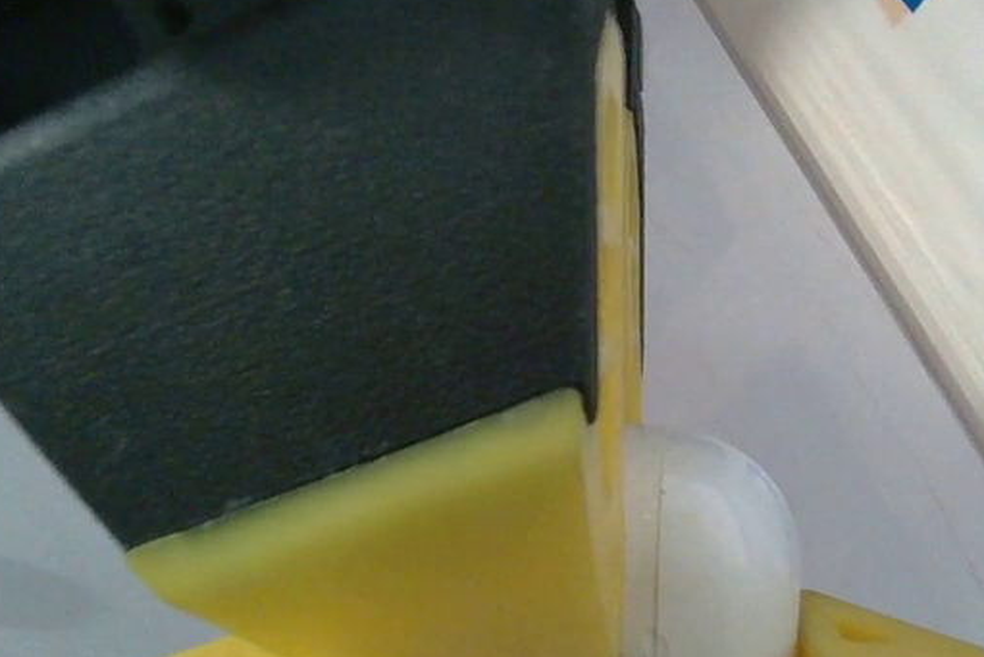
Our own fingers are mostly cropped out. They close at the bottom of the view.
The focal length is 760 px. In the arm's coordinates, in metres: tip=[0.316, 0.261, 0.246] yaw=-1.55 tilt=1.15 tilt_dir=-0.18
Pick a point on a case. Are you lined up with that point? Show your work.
Case: at (715, 627)
Going straight down, the gripper lands at: (596, 627)
Offset right in the image ≈ 0.001 m
Offset up in the image ≈ -0.007 m
Image right, in the arm's axes = (cos(yaw), sin(yaw)) = (cos(-1.55), sin(-1.55)) = (0.021, -1.000)
Image up, in the arm's axes = (-sin(yaw), cos(yaw)) = (1.000, 0.021)
Move = offset right × image right + offset up × image up = 0.001 × (0.021, -1.000) + (-0.007) × (1.000, 0.021) = (-0.007, -0.001) m
Target = tip + move = (0.316, 0.261) + (-0.007, -0.001) = (0.309, 0.260) m
Distance to move = √((-0.007)² + (-0.001)²) = 0.007 m
Lined up (within 0.02 m)? 0.007 < 0.02, so yes
